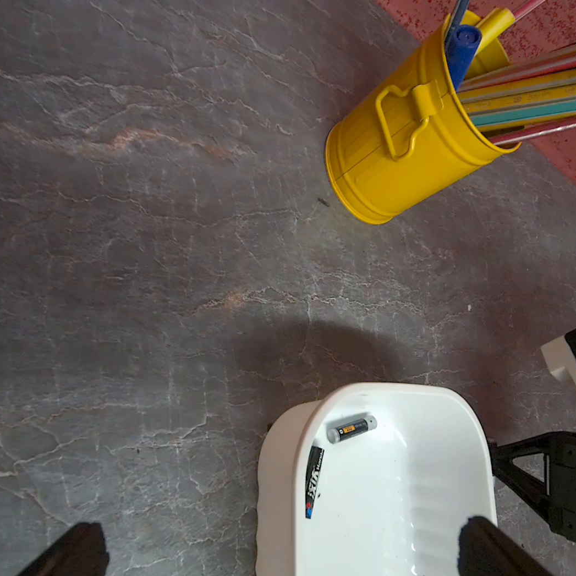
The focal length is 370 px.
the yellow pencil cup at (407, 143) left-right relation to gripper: right
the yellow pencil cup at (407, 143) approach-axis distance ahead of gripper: 208 mm
